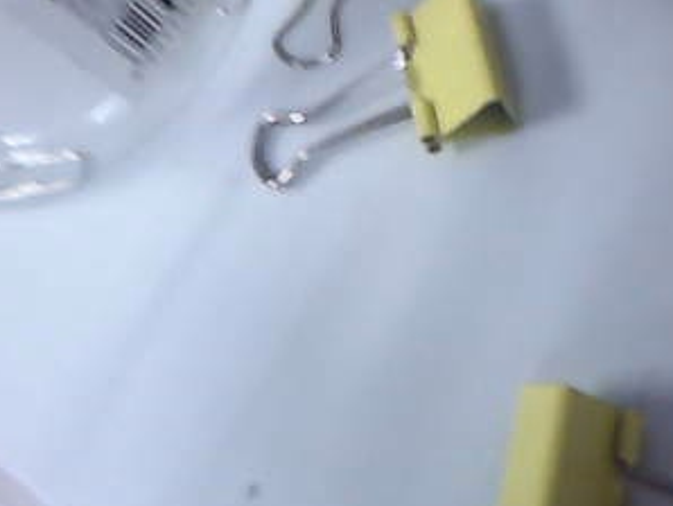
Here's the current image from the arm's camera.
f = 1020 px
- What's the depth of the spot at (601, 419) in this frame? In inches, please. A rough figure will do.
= 5
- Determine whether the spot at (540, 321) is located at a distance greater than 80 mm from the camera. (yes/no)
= yes
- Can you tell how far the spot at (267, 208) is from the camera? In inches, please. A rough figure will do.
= 7
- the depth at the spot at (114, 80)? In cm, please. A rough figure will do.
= 19
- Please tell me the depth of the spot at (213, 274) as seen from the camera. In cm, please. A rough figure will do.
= 18
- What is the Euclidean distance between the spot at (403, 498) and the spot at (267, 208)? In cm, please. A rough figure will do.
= 6
